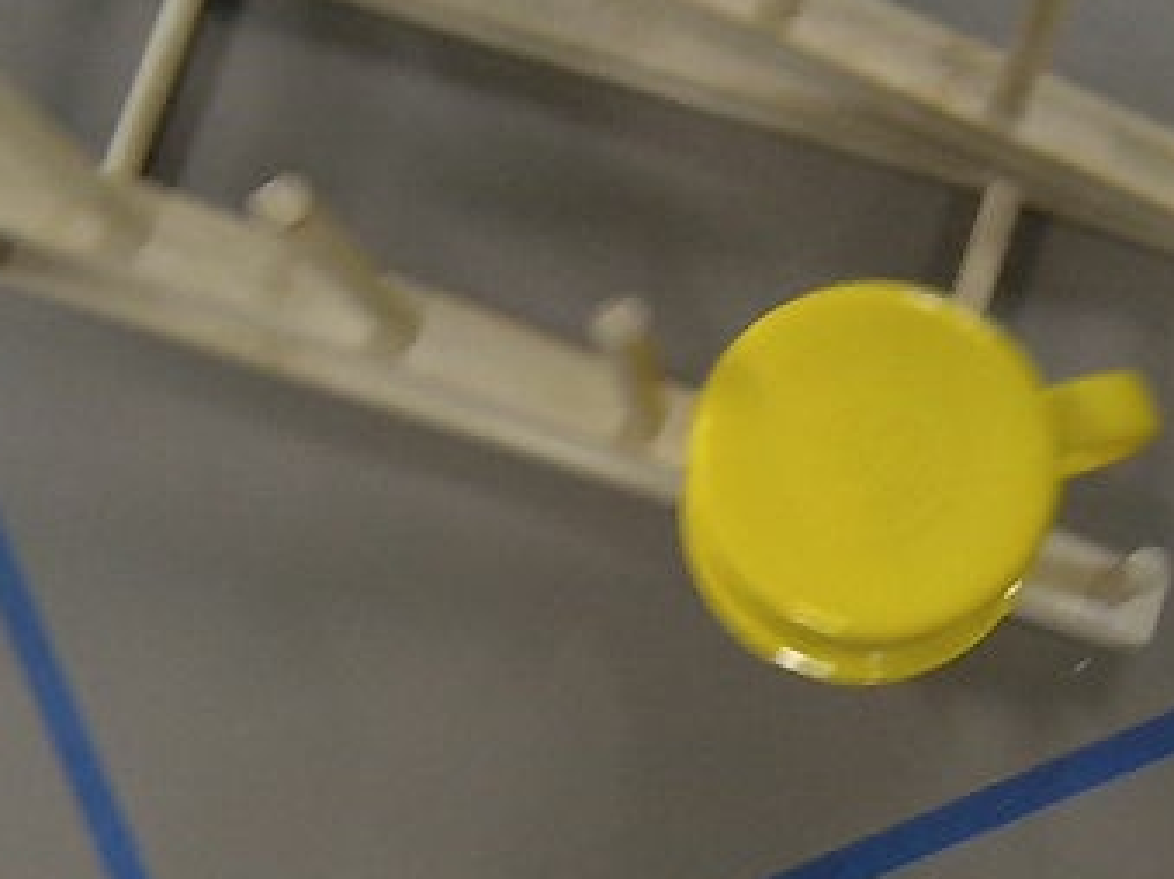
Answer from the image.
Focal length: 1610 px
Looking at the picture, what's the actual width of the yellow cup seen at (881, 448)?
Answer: 2.6 in
